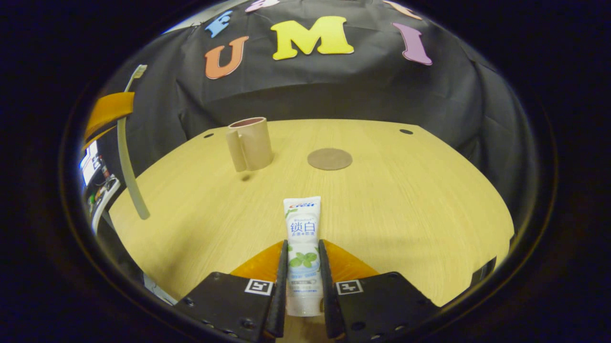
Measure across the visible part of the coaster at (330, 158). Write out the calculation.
Real size ≈ 9.5 cm
Edges: (307, 159), (352, 159)
Apparent size = 352 − 307 = 45 px
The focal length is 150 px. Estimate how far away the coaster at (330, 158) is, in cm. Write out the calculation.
Distance = focal length × real size / apparent size = 150 × 9.5 / 45 = 31.7 cm
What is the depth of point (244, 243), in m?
0.157
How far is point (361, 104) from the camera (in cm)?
54.5
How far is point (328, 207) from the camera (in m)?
0.201
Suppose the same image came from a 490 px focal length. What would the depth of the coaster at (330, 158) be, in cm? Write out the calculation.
Distance = focal length × real size / apparent size = 490 × 9.5 / 45 = 103.4 cm
